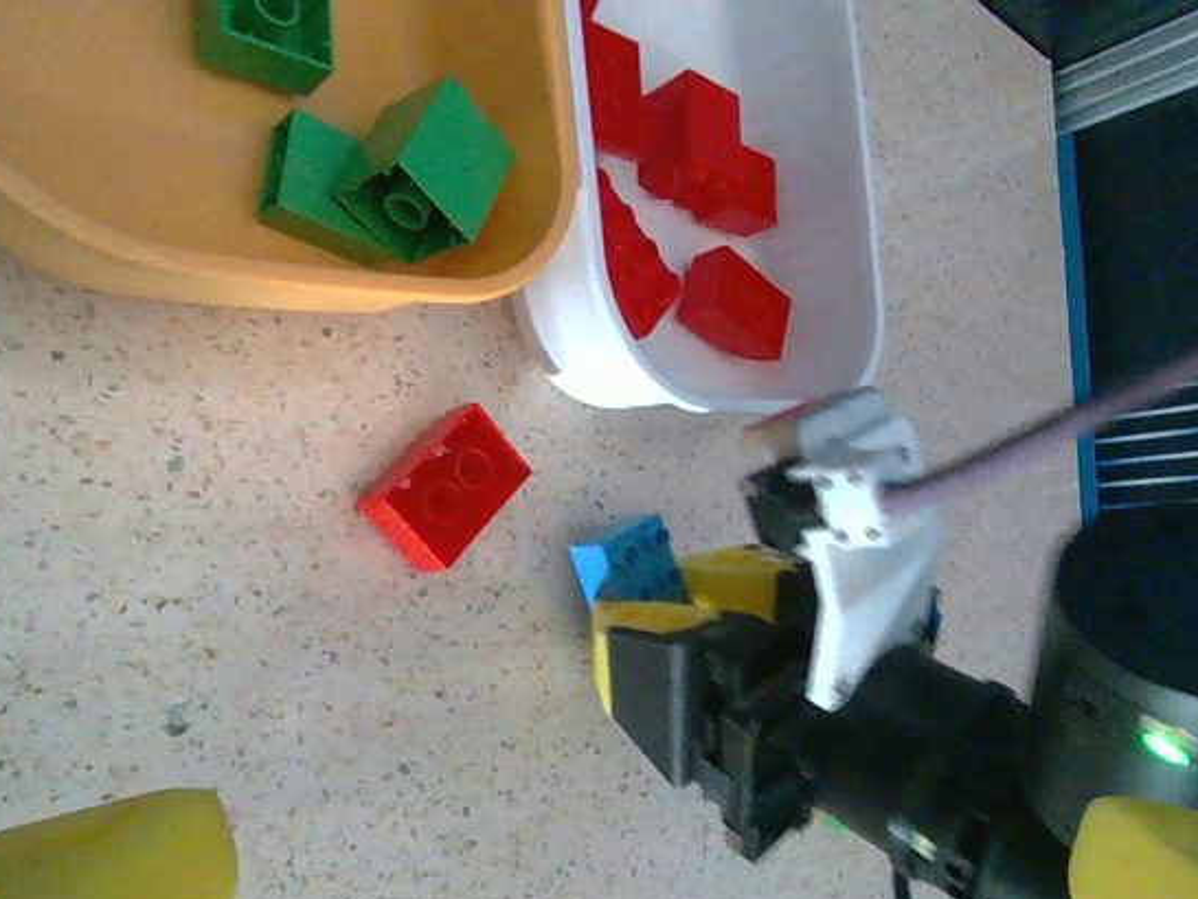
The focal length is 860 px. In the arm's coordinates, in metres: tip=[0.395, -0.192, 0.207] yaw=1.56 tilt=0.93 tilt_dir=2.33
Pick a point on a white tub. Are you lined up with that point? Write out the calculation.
White tub: at (782, 53)
Spot straight below the gripper: (165, 709)
Offset right in the picture ≈ 0.221 m
Offset up in the picture ≈ 0.279 m
Picture right, in the arm's axes = (cos(yaw), sin(yaw)) = (cos(1.56), sin(1.56)) = (0.011, 1.000)
Picture up, in the arm's axes = (-sin(yaw), cos(yaw)) = (-1.000, 0.011)
Move = offset right * picture right + offset up * picture up = 0.221 * (0.011, 1.000) + 0.279 * (-1.000, 0.011) = (-0.277, 0.224) m
Target = tip + move = (0.395, -0.192) + (-0.277, 0.224) = (0.118, 0.032) m
Length of the move = sqrt((-0.277)^2 + 0.224^2) = 0.356 m
Lined up (within 0.02 m)? 0.356 >= 0.02, so no
